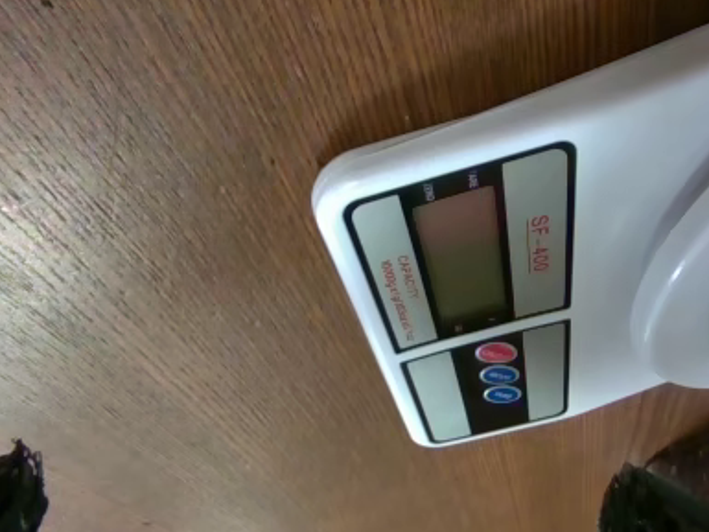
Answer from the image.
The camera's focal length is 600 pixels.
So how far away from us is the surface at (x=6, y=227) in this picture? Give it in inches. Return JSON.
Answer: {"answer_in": 5.5}
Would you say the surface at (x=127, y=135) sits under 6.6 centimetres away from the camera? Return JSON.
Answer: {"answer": false}
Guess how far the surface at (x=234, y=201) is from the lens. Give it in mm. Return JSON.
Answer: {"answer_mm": 153}
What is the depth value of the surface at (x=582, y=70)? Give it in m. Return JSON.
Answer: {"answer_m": 0.153}
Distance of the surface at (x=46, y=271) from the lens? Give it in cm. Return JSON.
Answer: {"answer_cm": 15.3}
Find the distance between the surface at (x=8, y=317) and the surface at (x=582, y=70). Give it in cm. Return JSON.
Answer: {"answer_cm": 16.5}
